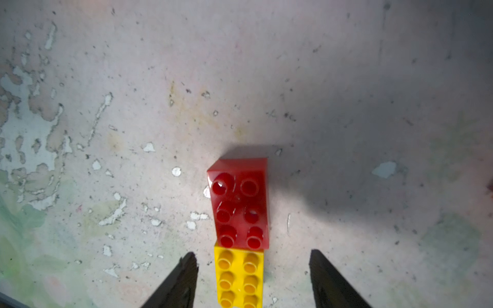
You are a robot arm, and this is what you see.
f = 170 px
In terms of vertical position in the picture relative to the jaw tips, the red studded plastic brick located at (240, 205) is further up.
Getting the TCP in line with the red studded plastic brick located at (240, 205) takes 0.2 in left and 0.9 in up.
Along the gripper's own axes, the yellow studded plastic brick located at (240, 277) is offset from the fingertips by 0.2 in left, 1.1 in down and 0.2 in forward.
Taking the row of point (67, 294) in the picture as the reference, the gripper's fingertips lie above it.
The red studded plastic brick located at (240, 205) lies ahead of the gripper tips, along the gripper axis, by 0.5 in.
